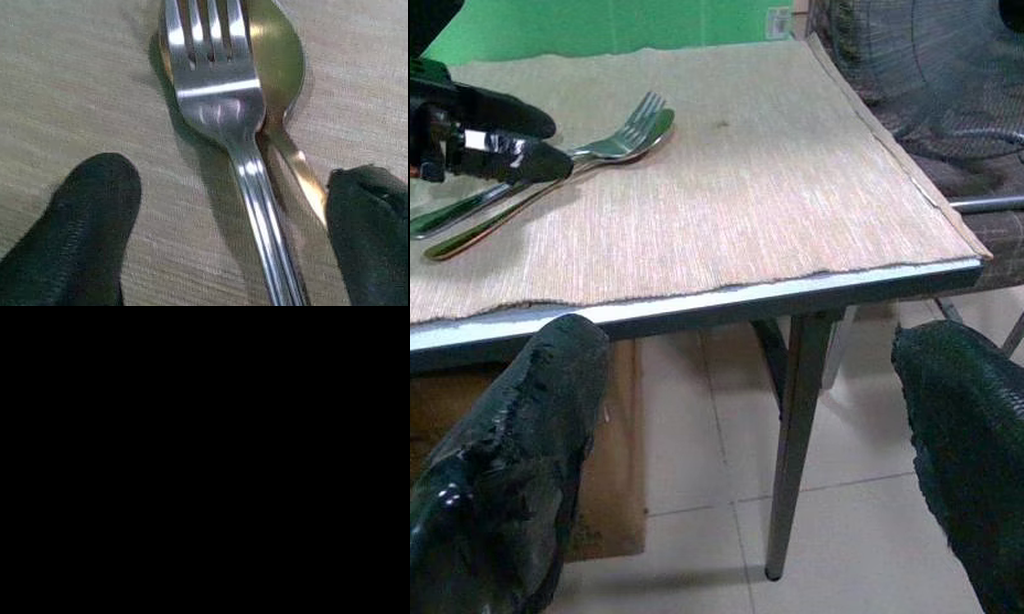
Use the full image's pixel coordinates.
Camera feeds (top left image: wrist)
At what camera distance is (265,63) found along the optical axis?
0.141 meters

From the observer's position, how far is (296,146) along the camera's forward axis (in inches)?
4.97

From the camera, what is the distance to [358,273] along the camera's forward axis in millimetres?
91

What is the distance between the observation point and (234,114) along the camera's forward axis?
0.128 meters

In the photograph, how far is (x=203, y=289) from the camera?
10.8 cm

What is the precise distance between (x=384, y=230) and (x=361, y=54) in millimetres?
83

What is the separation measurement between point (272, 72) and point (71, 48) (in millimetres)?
69

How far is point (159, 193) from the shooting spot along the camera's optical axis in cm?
12.2

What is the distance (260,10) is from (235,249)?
82mm

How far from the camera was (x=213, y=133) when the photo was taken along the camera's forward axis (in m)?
0.125

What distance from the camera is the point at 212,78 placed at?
133 mm

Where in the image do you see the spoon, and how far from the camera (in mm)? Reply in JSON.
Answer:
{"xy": [280, 57], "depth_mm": 142}

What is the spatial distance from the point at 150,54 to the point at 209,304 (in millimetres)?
82

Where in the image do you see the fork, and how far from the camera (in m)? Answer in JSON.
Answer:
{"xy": [219, 81], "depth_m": 0.132}

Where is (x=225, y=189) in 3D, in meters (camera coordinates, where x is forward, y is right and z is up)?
(0.123, 0.006, -0.010)

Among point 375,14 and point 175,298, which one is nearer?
point 175,298

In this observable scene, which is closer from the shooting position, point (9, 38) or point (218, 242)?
point (218, 242)

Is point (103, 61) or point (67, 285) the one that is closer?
point (67, 285)

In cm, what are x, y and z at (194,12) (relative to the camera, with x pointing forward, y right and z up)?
(14.7, -0.3, 4.6)
